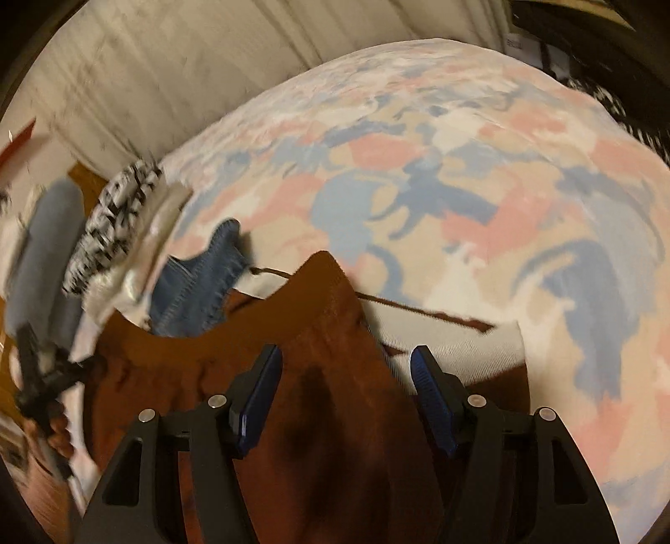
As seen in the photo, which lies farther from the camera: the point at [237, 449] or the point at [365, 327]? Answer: the point at [365, 327]
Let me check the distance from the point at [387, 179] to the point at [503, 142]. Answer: about 0.154 meters
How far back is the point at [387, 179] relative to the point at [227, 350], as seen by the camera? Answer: about 0.051 meters
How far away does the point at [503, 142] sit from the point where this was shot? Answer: about 0.227 meters
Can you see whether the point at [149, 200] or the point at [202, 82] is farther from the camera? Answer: the point at [202, 82]
